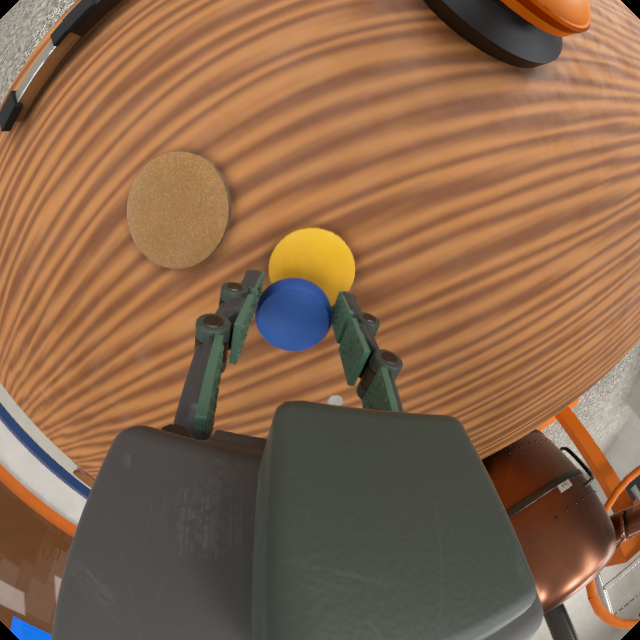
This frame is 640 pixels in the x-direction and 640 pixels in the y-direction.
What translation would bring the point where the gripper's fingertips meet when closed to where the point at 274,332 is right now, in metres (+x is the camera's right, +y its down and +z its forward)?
(-0.019, 0.016, 0.015)

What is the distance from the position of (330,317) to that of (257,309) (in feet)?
0.170

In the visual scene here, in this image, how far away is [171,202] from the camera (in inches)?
6.91

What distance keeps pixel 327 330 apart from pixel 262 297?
0.052m

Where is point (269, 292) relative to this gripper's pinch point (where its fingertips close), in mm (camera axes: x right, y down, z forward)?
(-20, -12, 5)

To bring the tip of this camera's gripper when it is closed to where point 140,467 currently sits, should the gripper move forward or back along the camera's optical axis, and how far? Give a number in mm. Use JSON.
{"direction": "back", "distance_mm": 138}

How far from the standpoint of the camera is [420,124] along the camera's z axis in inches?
6.25

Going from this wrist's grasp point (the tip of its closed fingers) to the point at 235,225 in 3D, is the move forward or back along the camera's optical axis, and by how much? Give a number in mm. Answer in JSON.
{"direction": "forward", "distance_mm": 25}

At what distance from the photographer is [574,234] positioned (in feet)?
0.638

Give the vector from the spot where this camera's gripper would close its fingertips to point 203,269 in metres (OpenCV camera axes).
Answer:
(-0.088, -0.037, 0.042)

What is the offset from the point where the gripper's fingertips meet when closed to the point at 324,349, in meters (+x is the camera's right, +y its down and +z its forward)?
(0.018, 0.036, 0.084)

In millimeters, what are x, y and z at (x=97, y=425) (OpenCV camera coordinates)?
(-403, 191, 332)

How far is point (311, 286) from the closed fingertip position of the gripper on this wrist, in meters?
0.019

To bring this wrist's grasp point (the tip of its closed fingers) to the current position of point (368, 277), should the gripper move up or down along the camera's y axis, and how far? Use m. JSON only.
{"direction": "up", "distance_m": 0.029}

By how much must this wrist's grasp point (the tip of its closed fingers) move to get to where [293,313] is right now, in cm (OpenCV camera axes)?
(-0.4, 0.3, 0.8)

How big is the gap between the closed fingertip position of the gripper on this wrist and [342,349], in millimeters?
39

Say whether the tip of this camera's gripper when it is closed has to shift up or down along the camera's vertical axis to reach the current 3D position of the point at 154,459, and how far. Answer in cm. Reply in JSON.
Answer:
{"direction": "down", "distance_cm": 3.2}

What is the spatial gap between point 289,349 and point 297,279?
5.3 centimetres

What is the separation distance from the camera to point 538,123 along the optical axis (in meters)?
0.142

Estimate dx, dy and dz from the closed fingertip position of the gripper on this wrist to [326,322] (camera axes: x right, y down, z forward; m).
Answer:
(0.018, 0.009, 0.015)
